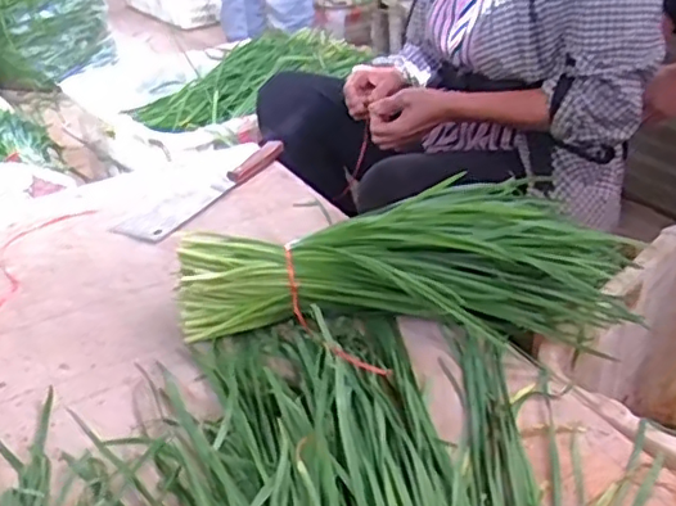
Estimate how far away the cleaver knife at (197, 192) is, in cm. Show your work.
Edge pixels: (130, 237), (279, 142)
Actual span parallel to the image plane: about 25.3 cm
Apparent span = sqrt((279 - 130)^2 + (237 - 142)^2) = 177 px
Focal length: about 730 px
Distance from the camera = focal length * actual span / apparent span = 730 * 25.3 / 177 = 104.3 cm
